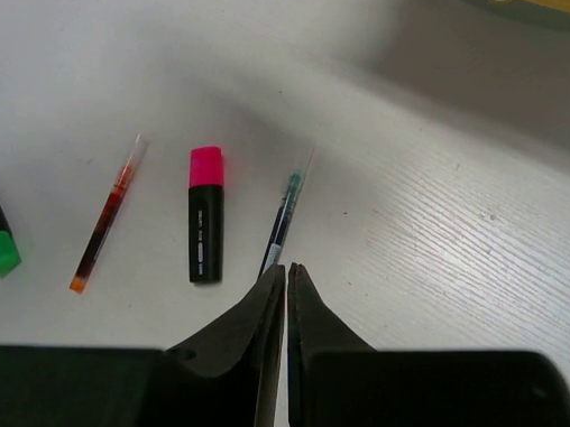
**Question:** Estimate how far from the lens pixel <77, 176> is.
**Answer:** 40.7 cm.

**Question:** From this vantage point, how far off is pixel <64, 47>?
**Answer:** 46.9 cm.

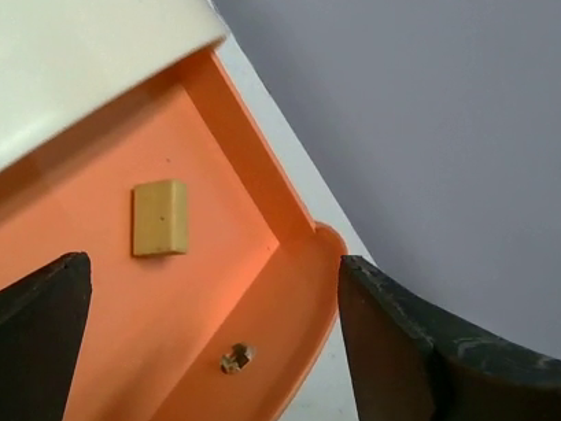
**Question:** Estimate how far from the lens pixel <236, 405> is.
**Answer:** 20.2 cm.

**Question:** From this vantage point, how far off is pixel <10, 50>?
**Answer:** 13.8 cm.

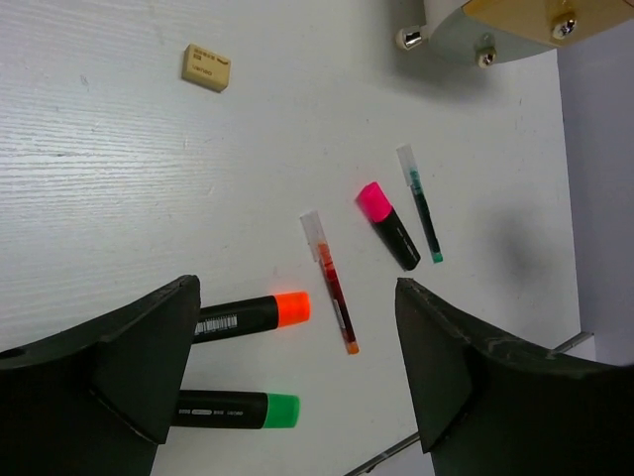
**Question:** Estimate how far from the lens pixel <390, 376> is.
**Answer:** 40.8 cm.

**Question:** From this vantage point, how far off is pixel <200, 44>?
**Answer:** 29.7 cm.

